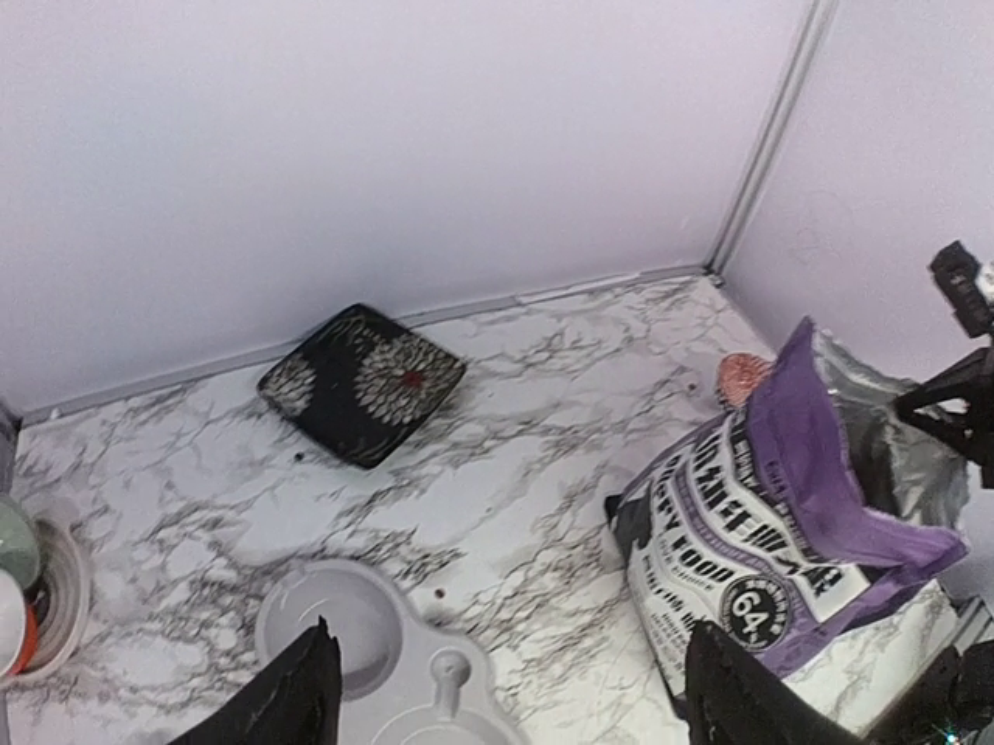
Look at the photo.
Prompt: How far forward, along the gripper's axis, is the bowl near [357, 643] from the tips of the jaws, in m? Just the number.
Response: 0.230

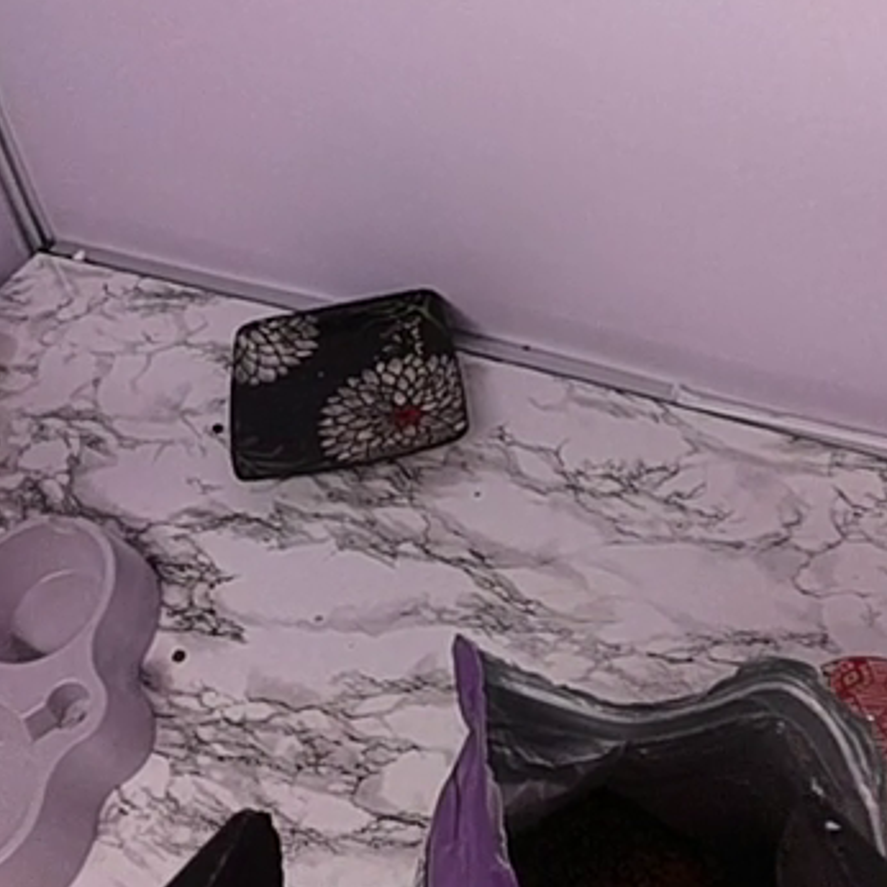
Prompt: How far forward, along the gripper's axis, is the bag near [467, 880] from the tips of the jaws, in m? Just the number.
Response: 0.068

